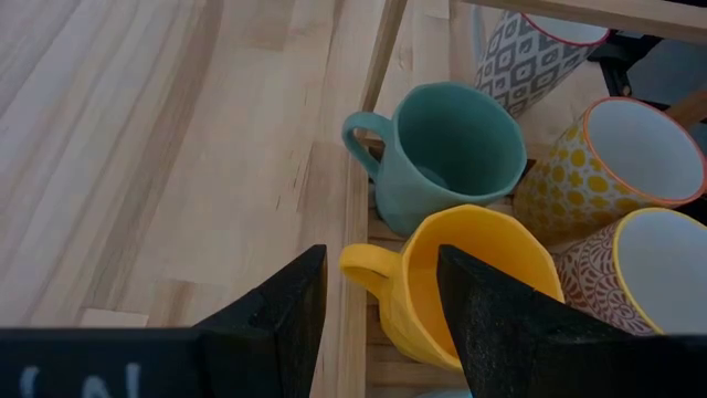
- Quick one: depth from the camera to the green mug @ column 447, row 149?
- Close to 28.7 cm.
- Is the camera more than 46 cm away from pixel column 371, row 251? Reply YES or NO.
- NO
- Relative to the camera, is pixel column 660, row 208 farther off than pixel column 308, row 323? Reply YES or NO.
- YES
